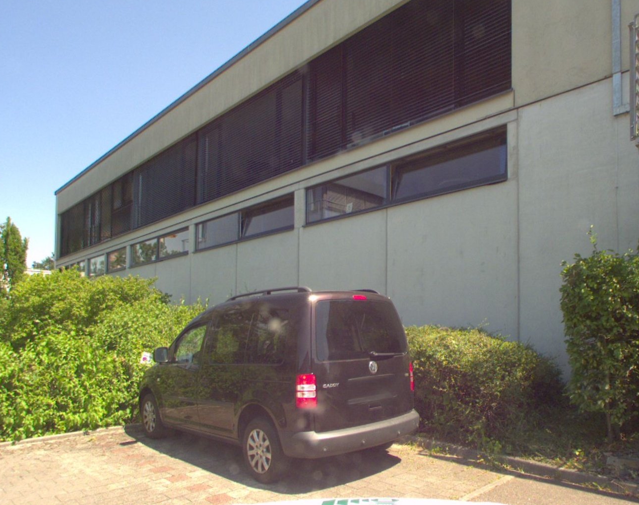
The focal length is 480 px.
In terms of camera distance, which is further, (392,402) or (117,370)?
(117,370)

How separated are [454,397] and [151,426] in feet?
13.1

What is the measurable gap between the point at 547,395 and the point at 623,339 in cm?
168

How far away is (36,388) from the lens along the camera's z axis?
672 cm

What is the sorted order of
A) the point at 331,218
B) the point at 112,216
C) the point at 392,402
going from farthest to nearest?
the point at 112,216
the point at 331,218
the point at 392,402

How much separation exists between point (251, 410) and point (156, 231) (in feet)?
49.5

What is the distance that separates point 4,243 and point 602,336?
35.5m

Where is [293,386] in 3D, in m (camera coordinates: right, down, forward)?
(-0.22, 1.17, 4.14)

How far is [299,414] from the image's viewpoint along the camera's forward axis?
13.9 ft

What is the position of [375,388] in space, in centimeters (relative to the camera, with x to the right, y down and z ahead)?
(57, 136, 469)

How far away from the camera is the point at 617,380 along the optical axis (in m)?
4.66

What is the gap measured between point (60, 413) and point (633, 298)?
24.5 feet

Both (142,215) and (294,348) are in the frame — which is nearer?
(294,348)

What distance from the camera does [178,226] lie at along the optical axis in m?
17.4

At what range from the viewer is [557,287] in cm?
501

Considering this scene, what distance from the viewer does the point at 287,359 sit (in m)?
4.37

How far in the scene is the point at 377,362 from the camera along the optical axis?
15.2 ft

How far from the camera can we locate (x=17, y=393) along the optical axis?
657cm

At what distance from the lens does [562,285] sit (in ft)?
16.2

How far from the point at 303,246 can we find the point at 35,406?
22.4 ft

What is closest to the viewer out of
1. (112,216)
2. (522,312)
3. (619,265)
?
(619,265)

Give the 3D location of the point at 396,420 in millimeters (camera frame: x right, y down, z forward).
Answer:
(779, 1664, 4602)
